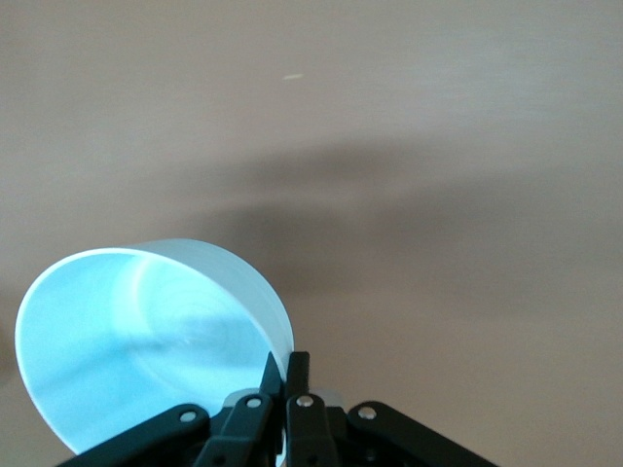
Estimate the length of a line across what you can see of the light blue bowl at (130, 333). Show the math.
Physical size ~ 10.9 cm
Edge pixels: (19, 369), (277, 297)
Apparent size = sqrt((277 - 19)**2 + (369 - 297)**2) = 268 px
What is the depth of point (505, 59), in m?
0.277
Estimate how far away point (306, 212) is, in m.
0.344
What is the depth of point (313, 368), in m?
0.387
